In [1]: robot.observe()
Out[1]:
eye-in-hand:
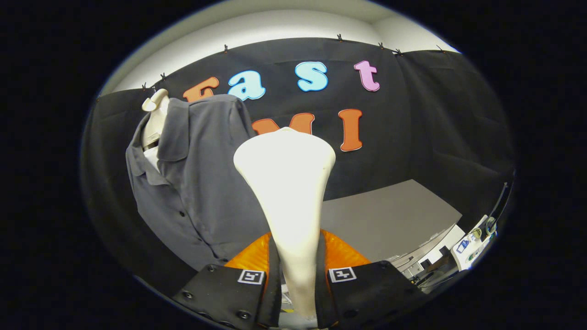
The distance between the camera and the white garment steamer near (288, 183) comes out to 4.5 inches.
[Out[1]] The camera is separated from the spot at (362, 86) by 30.9 inches.
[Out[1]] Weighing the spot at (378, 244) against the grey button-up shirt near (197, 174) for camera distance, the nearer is the grey button-up shirt near (197, 174).
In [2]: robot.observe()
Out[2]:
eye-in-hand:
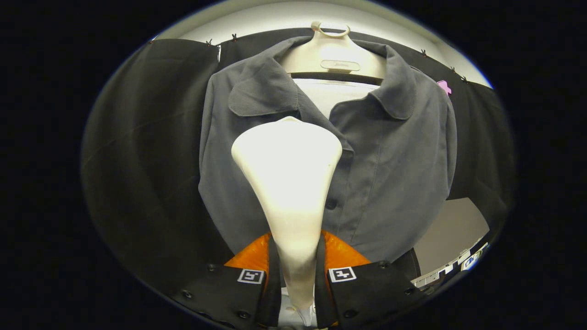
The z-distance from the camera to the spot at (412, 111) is 5.9 inches.
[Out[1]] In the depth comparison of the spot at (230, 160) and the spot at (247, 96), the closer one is the spot at (230, 160).
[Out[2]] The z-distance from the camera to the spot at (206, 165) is 8.9 inches.
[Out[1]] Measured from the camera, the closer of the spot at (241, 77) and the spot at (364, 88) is the spot at (241, 77).
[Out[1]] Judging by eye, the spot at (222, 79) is 25.9 inches from the camera.
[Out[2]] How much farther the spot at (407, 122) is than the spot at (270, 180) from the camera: 1.8 inches.
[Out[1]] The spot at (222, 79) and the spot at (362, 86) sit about 36.1 inches from each other.
